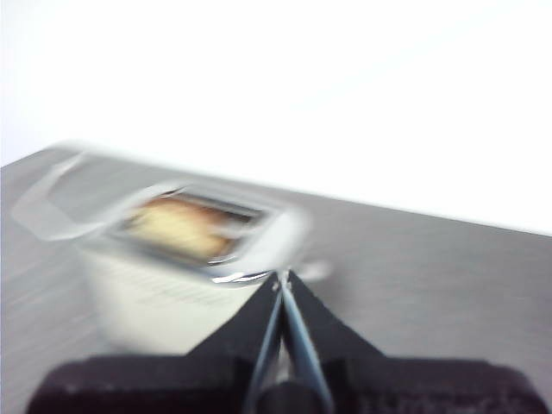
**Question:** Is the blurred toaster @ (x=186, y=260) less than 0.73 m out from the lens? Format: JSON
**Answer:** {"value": true}

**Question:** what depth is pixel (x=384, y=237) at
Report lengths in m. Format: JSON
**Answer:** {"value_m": 0.736}

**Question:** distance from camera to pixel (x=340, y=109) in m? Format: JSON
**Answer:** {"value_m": 0.764}

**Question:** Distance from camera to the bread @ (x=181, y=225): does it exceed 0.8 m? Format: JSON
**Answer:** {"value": false}

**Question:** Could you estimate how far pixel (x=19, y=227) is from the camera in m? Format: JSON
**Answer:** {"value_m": 0.773}

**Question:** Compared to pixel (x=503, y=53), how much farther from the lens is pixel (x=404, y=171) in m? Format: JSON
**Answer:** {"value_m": 0.165}

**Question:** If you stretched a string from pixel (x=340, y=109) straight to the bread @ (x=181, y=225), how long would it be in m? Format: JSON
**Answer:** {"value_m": 0.437}

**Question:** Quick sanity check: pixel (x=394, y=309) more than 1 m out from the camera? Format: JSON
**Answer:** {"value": false}

